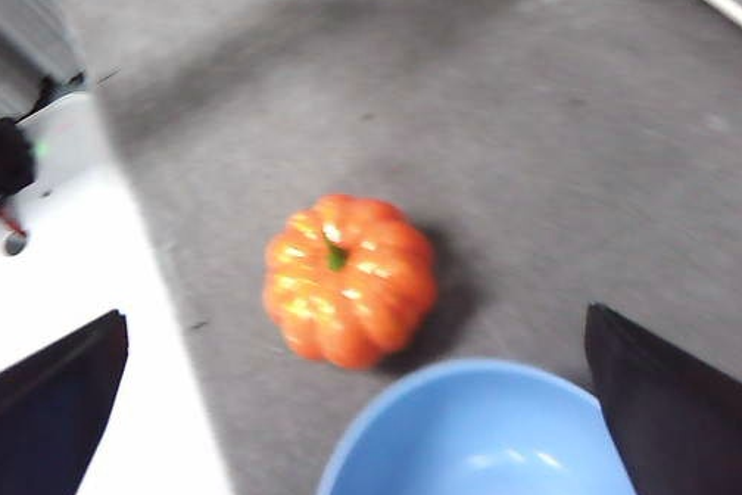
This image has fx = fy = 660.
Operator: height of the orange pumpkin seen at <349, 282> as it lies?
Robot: Around 5.4 centimetres.
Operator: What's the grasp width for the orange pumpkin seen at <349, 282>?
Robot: Around 8.2 centimetres.
